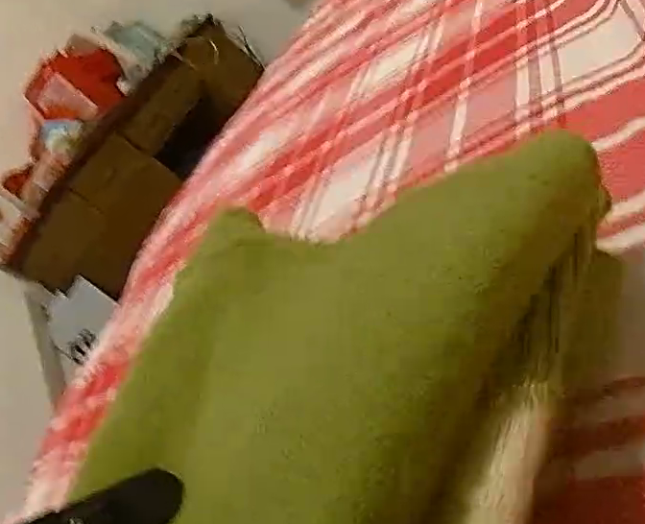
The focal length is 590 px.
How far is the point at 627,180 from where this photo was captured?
0.165 m

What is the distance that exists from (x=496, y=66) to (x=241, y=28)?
2247 millimetres

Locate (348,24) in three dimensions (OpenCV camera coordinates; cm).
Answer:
(2.5, -31.1, 72.4)

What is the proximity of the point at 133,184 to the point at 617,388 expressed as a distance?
1.776 metres

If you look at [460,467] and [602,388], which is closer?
[460,467]

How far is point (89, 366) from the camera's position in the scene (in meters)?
0.514

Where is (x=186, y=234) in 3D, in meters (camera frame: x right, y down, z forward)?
(-0.123, -0.028, 0.532)

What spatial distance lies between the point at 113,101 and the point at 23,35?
0.670m

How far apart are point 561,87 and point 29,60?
2.585 meters

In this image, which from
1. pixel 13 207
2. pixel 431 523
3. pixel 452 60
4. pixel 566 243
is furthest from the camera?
pixel 13 207

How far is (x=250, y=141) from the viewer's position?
61.3 cm

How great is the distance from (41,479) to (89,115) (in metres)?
1.967

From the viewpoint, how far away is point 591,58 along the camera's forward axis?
0.772 ft

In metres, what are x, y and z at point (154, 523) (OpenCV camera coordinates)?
(-0.055, 0.078, 0.167)

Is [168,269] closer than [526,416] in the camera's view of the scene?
No

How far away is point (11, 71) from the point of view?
7.151ft

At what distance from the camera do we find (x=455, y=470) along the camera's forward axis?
0.323 ft

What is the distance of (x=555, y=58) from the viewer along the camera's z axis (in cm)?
26.0

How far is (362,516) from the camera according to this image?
0.295 feet

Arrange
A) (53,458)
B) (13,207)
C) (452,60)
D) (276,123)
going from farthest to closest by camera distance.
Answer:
(13,207), (276,123), (53,458), (452,60)

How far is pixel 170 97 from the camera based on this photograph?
199.2 centimetres

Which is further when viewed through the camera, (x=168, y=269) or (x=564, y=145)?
(x=168, y=269)
